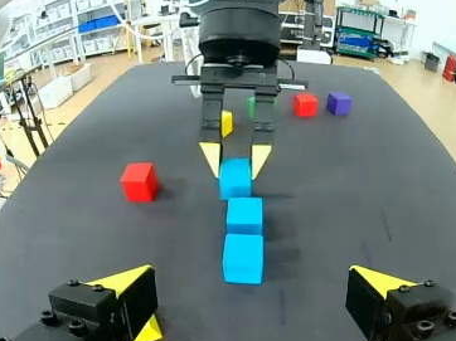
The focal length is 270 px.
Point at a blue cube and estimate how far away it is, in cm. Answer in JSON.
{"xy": [243, 254], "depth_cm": 19.5}
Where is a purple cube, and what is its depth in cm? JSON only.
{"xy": [338, 105], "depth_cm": 42.1}
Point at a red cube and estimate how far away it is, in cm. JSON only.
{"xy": [140, 179], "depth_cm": 25.4}
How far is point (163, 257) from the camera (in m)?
0.22
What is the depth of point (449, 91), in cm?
292.4
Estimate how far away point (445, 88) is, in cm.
297.6
